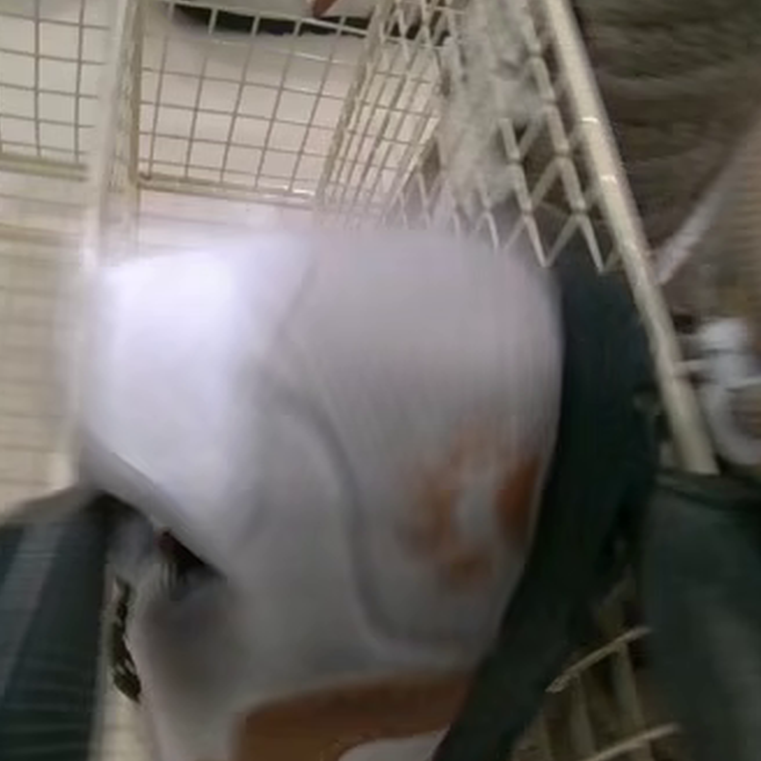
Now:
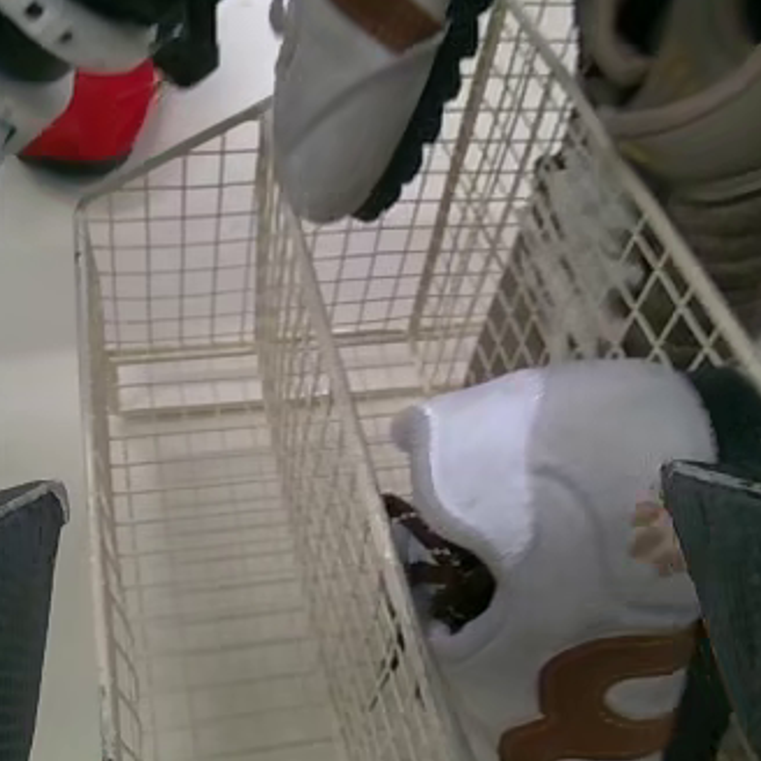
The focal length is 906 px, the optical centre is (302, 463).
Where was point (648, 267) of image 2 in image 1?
[538, 95]
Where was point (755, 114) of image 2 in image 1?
out of view
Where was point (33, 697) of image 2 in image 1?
on the gripper
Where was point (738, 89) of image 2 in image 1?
out of view
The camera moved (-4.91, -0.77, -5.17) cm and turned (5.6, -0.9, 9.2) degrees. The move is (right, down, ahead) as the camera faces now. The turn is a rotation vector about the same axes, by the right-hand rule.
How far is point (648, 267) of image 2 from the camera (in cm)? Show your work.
Match in image 1: (538, 95)
Lens distortion: small
Corrected for the turn = (538, 95) rotated by (-5.6, 0.9, -9.2) degrees = (491, 161)
Parallax in x = 491 - 648 = -157 px
Pixels from centre = 491 - 302 = 189 px
Depth = (focal length * move right - pixels from centre * move ahead) / parallax = (906 * (-4.91) - 189 * (-5.17)) / (-157) = (-4448.46 - (-977.13)) / (-157) = -3471.33 / (-157) = 22.1 cm
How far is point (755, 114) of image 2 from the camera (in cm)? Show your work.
Match in image 1: out of view, so can't triangulate
Depth: about 18.2 cm
